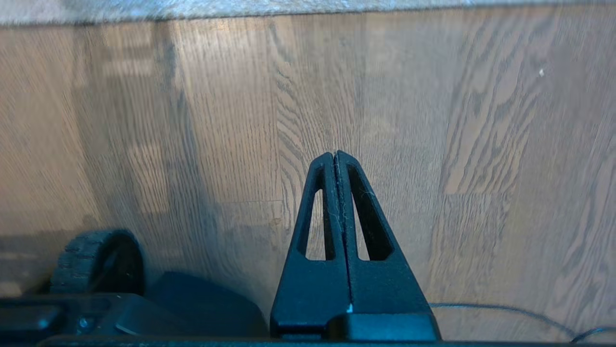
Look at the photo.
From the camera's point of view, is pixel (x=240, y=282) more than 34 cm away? yes
